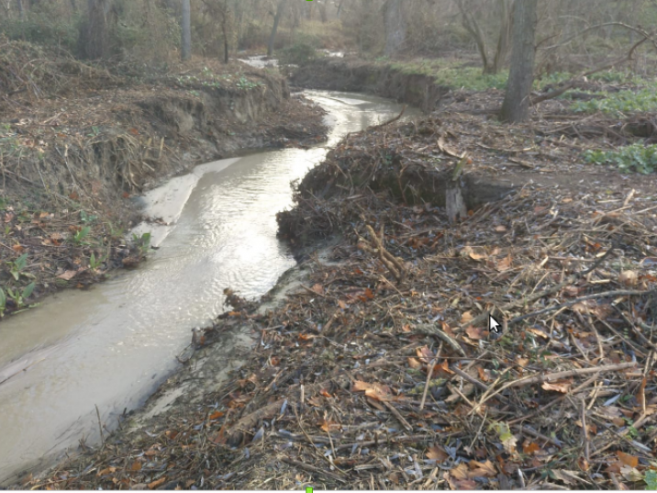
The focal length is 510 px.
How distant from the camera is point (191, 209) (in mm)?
9300

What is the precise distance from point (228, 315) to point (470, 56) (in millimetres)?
21843

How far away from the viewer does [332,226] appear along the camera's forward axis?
7.22 m

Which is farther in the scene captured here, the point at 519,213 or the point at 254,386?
the point at 519,213

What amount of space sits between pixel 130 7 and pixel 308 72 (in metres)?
14.8

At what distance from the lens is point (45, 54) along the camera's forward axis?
11.1 metres

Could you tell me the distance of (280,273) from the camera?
7.05 metres

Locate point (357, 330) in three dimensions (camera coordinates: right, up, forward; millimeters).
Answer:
(238, -695, 4244)

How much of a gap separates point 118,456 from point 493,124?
7.42 m

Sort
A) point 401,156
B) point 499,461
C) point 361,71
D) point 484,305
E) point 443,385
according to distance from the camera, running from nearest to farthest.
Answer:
point 499,461 → point 443,385 → point 484,305 → point 401,156 → point 361,71

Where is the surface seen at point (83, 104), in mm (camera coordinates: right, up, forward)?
(-5125, 2968, 10395)

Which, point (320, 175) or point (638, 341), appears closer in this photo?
point (638, 341)

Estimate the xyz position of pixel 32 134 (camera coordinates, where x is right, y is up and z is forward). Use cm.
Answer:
(-478, 181, 802)

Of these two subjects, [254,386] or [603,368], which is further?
[254,386]

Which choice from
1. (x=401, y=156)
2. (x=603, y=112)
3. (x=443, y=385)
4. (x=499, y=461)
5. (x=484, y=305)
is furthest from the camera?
(x=603, y=112)

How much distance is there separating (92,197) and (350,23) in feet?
110

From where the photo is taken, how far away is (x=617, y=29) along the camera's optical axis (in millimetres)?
24115

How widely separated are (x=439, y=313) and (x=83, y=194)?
6362 mm

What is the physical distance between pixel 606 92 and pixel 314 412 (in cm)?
1039

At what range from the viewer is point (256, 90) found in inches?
593

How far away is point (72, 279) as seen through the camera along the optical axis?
21.5 feet

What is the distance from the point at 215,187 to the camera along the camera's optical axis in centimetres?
1046

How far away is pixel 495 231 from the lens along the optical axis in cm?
531
